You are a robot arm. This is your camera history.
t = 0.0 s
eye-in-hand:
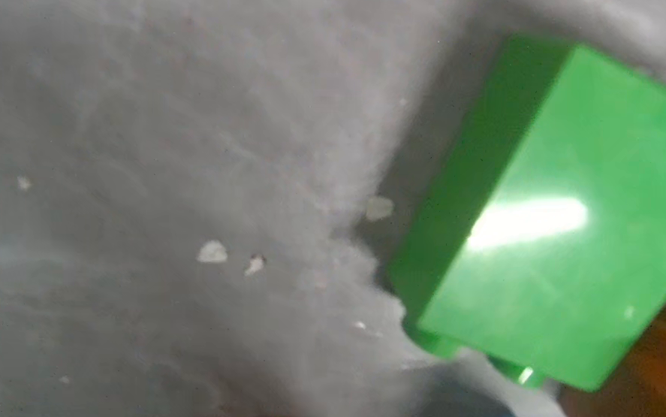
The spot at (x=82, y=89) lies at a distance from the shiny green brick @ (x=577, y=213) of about 68 millimetres.
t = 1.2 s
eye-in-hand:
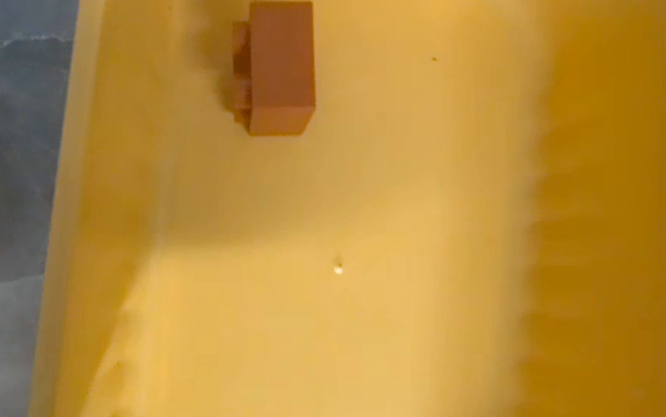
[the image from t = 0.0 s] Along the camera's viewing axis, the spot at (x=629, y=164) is 68 millimetres out.
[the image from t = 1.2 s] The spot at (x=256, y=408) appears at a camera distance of 172 millimetres.
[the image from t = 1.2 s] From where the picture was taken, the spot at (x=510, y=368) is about 191 millimetres away.
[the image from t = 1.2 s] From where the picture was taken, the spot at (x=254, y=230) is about 177 millimetres away.
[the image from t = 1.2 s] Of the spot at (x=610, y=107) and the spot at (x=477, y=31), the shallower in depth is the spot at (x=610, y=107).
